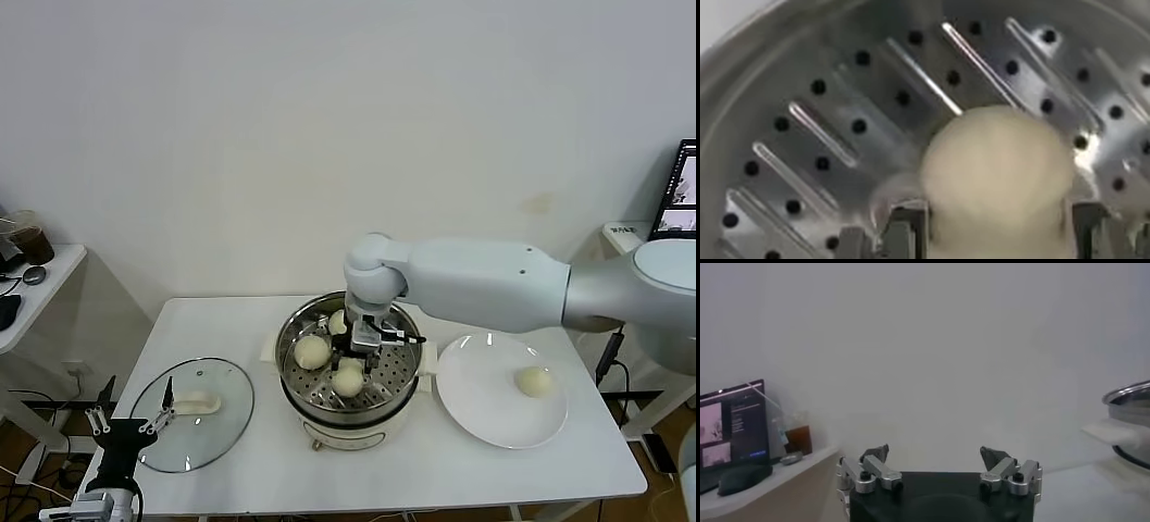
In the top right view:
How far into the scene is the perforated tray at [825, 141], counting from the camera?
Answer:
24.3 cm
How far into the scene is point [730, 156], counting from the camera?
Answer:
23.9 cm
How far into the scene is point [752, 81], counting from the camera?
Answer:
23.1 cm
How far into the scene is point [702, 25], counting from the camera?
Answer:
37.0 cm
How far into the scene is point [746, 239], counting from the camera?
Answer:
24.9 cm
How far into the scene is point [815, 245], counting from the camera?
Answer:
25.2 cm
